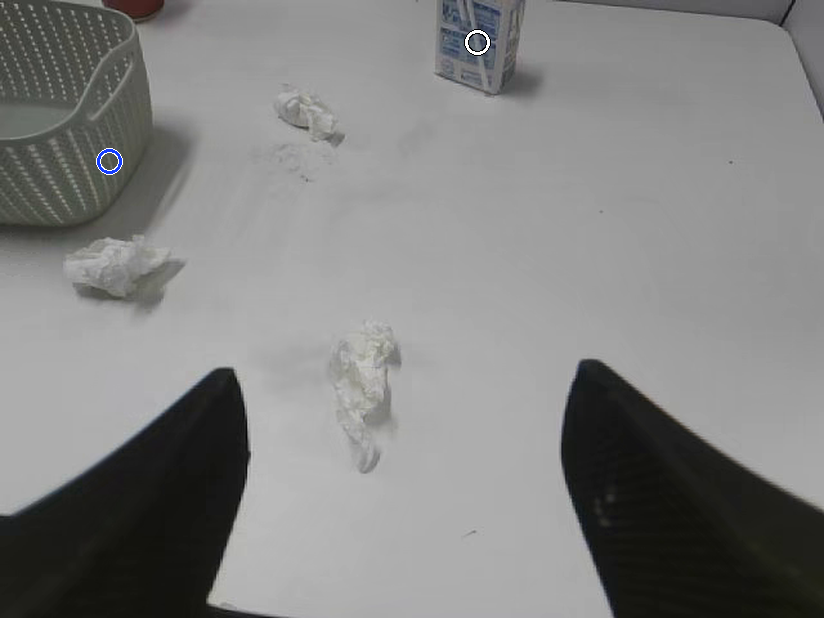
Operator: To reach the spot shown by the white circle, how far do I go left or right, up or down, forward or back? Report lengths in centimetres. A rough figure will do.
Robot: right by 6, up by 4 and forward by 44
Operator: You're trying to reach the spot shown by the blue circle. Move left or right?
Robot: left
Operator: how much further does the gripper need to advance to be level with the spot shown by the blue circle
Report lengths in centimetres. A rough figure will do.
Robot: 31
